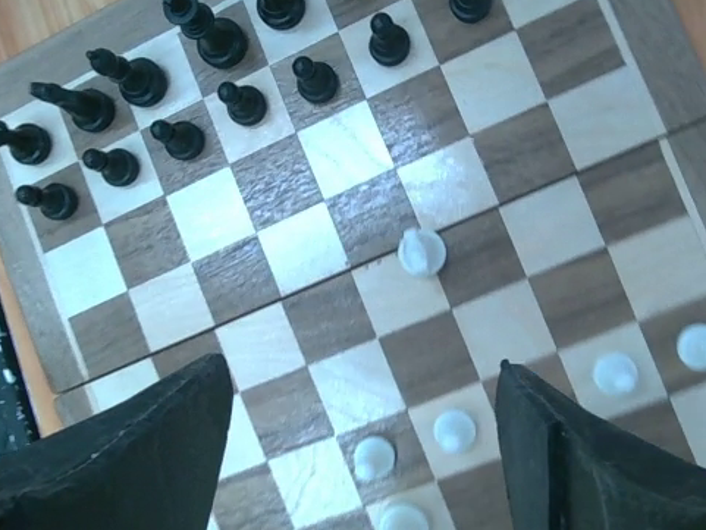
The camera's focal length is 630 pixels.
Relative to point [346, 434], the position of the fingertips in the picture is higher.
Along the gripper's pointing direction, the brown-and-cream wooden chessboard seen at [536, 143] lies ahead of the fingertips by 11.3 cm.
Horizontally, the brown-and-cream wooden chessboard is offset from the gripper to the right.
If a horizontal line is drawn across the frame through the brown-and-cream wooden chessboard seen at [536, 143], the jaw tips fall below it.
